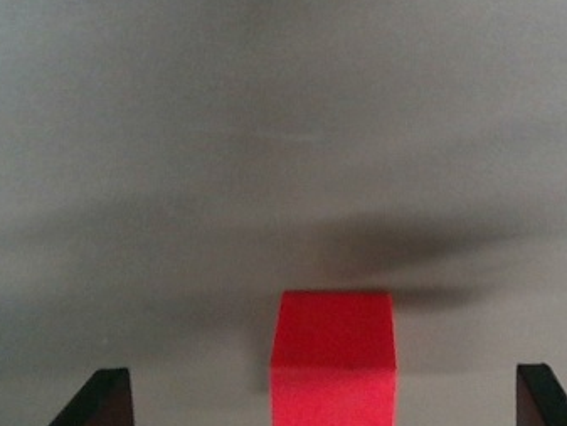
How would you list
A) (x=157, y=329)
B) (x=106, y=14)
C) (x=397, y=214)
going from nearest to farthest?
(x=106, y=14) < (x=397, y=214) < (x=157, y=329)

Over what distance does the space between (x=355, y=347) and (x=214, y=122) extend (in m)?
0.075

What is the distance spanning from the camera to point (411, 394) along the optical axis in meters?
0.227

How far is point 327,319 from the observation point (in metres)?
0.200

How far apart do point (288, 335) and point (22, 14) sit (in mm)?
114

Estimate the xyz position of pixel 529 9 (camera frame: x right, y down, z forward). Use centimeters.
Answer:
(6.4, -5.3, 16.0)

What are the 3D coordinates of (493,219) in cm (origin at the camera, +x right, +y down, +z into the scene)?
(6.3, 0.2, 19.2)

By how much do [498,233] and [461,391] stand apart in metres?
0.063

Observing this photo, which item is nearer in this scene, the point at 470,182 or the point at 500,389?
the point at 470,182

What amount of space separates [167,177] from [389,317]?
0.256 feet

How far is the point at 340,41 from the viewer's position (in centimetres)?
17.0

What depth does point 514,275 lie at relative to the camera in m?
0.200

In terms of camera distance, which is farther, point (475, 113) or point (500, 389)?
point (500, 389)

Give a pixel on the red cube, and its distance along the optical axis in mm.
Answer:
(333,396), 185 mm

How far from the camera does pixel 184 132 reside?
0.188 m

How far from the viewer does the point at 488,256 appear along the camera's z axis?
0.650 feet

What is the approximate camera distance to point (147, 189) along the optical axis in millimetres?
198

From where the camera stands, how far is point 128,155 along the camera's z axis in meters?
0.193
